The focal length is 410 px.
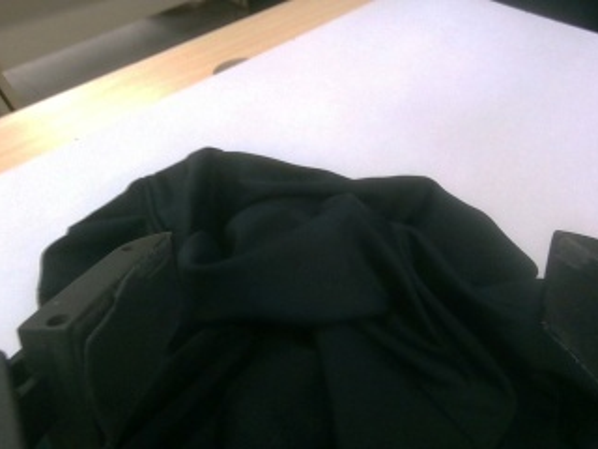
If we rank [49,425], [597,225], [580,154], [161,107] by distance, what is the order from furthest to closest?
[161,107] → [580,154] → [597,225] → [49,425]

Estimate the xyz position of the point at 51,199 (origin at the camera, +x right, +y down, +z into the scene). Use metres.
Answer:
(-0.140, -0.014, 0.234)

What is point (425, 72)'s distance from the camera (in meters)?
0.316

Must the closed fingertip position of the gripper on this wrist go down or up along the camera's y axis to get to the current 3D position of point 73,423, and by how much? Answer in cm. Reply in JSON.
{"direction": "down", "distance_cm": 2.5}

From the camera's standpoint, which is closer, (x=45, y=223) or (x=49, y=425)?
(x=49, y=425)

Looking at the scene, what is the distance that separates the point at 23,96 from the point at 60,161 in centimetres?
127.7

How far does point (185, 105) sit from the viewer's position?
290 mm

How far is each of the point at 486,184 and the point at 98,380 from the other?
0.226m

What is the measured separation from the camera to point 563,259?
0.087 metres

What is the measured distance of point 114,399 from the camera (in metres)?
0.072

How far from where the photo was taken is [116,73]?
35.6 cm

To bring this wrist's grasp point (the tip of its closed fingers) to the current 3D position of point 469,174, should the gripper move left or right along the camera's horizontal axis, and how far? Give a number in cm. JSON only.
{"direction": "right", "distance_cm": 8.8}

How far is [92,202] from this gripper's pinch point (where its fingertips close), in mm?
179

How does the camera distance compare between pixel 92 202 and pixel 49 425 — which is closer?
pixel 49 425

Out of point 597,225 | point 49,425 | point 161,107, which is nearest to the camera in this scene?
point 49,425

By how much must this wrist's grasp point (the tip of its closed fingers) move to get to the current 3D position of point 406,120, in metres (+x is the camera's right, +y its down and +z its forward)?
(0.059, -0.078, 0.164)

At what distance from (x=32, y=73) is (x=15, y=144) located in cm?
126.5

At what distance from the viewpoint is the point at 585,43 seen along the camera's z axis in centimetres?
34.6

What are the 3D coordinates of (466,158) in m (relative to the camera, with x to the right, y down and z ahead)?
(0.106, -0.042, 0.250)

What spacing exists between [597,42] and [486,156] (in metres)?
0.213

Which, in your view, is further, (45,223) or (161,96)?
(161,96)

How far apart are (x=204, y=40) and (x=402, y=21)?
0.626ft

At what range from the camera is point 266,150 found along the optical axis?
257 mm

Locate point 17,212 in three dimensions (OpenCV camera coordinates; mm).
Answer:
(-155, -7, 228)

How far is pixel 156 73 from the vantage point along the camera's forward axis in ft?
1.162

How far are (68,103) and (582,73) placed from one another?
1.352 feet

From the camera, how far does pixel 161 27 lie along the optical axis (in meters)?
1.571
